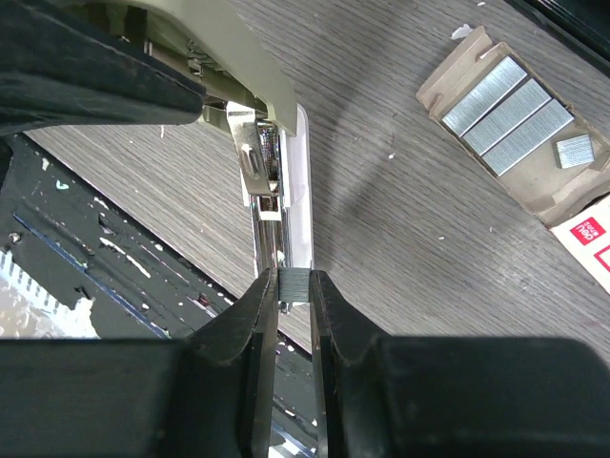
Tell me if the surface at [420, 155] is beyond 40 cm from the camera. Return JSON. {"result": false}
what is distance of the surface at [284, 317] to the camera
In cm, please. Return JSON. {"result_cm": 24}
Find the distance between the surface at [28, 111] and the camera. In cm, please. Return JSON. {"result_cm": 7}
the camera and the surface at [183, 185] more than 60 cm apart? Return JSON. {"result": false}
Report the depth value at the surface at [583, 56]. In cm, please. Return JSON. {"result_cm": 16}
distance the surface at [420, 155] and the surface at [284, 317]
In cm, please. Return JSON. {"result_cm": 13}
